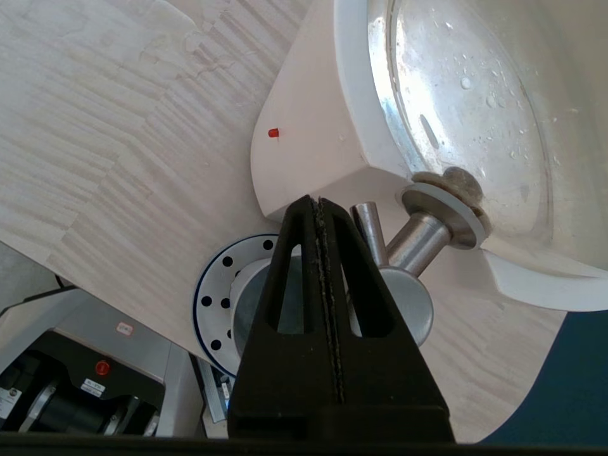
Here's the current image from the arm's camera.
The dispenser tap @ <408, 243> sits 14.5 centimeters from the camera.
The actual distance between the dispenser tap @ <408, 243> and point <345, 99> is close to 5.5 centimeters.
Depth-wise, point <190, 139> exceeds point <453, 199> by 22.6 centimeters.
Point <345, 99> is at a depth of 14.2 centimeters.
Between point <260, 256> and point <398, 135>, the one that comes first in depth is point <398, 135>.
